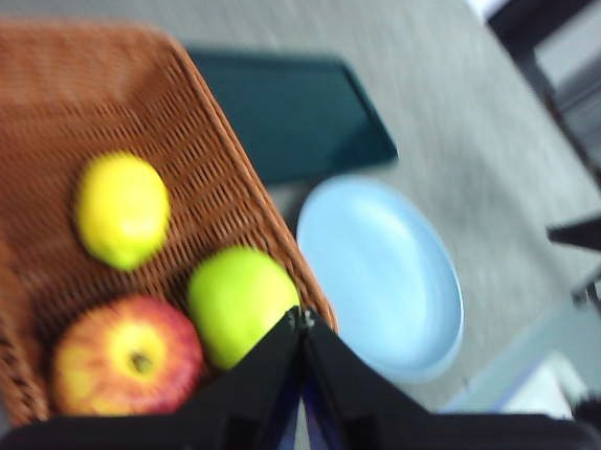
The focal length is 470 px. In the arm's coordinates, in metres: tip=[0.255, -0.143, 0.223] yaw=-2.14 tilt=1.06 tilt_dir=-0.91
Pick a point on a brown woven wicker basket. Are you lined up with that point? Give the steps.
Brown woven wicker basket: at (225, 199)
Going straight down, the gripper lands at: (122, 447)
Gap right in the picture ≈ 0.032 m
Gap up in the picture ≈ 0.171 m
Picture right, in the arm's axes = (cos(yaw), sin(yaw)) = (cos(-2.14), sin(-2.14)) = (-0.539, -0.842)
Picture up, in the arm's axes = (-sin(yaw), cos(yaw)) = (0.842, -0.539)
Move = gap right · picture right + gap up · picture up = 0.032 · (-0.539, -0.842) + 0.171 · (0.842, -0.539) = (0.127, -0.119) m
Target = tip + move = (0.255, -0.143) + (0.127, -0.119) = (0.382, -0.262) m
Distance to move = √(0.127² + (-0.119)²) = 0.174 m
Lined up (within 0.02 m)? 0.174 ≥ 0.02, so no
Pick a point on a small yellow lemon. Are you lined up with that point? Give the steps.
Small yellow lemon: at (121, 210)
Going straight down, the gripper lands at: (122, 447)
Gap right in the picture ≈ -0.040 m
Gap up in the picture ≈ 0.119 m
Picture right, in the arm's axes = (cos(yaw), sin(yaw)) = (cos(-2.14), sin(-2.14)) = (-0.539, -0.842)
Picture up, in the arm's axes = (-sin(yaw), cos(yaw)) = (0.842, -0.539)
Move = gap right · picture right + gap up · picture up = -0.040 · (-0.539, -0.842) + 0.119 · (0.842, -0.539) = (0.122, -0.030) m
Target = tip + move = (0.255, -0.143) + (0.122, -0.030) = (0.377, -0.173) m
Distance to move = √(0.122² + (-0.030)²) = 0.126 m
Lined up (within 0.02 m)? 0.126 ≥ 0.02, so no
